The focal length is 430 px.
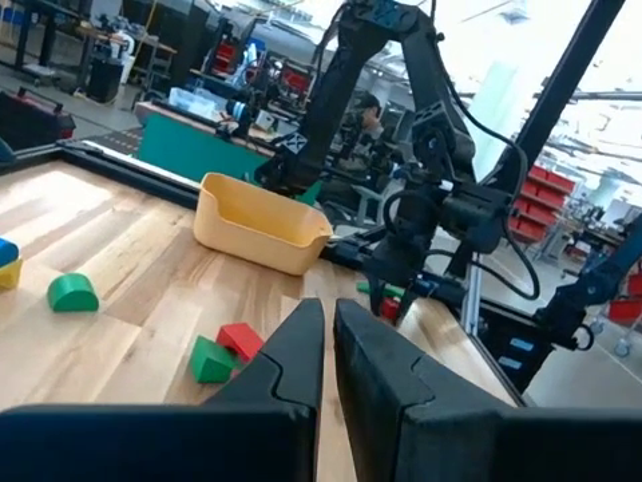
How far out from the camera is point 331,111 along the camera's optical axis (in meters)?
0.695

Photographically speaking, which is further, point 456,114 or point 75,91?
point 75,91

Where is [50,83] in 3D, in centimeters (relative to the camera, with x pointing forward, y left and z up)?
(391.7, 256.4, 149.0)

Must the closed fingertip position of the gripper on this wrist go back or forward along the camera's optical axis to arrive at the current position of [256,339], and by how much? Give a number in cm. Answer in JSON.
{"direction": "forward", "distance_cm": 27.8}

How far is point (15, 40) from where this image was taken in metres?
3.903

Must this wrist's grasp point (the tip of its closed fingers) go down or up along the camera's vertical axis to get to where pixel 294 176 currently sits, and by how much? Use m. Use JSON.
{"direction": "up", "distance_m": 0.128}

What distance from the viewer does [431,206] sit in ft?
1.832

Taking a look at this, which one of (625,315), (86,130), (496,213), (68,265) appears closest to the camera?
(68,265)

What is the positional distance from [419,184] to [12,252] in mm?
447

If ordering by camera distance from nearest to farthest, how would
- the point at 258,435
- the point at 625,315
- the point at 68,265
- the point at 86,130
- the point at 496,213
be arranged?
the point at 258,435
the point at 68,265
the point at 496,213
the point at 86,130
the point at 625,315

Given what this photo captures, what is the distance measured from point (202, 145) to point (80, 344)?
4.454ft

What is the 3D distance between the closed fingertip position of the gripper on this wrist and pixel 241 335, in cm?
29.0

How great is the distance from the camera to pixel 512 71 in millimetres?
4175

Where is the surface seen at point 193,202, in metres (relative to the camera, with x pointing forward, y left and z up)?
(0.727, 0.219, 0.065)

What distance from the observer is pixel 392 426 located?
0.064 metres

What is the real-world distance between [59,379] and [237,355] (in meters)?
0.137

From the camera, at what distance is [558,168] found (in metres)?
4.191

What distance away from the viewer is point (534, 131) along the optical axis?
73.4 cm

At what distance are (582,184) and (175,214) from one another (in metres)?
4.319

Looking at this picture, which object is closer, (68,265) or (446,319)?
(68,265)

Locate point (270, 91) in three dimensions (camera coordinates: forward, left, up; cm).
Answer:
(181.7, 21.4, 62.7)

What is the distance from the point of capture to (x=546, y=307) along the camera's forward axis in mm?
880

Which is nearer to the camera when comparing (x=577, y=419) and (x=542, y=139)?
(x=577, y=419)

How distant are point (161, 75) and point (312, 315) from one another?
466.9 cm

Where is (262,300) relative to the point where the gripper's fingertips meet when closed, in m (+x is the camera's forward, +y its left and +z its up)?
(0.423, 0.075, -0.053)

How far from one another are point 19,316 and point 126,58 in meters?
4.432

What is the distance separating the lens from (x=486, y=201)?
1.715 feet
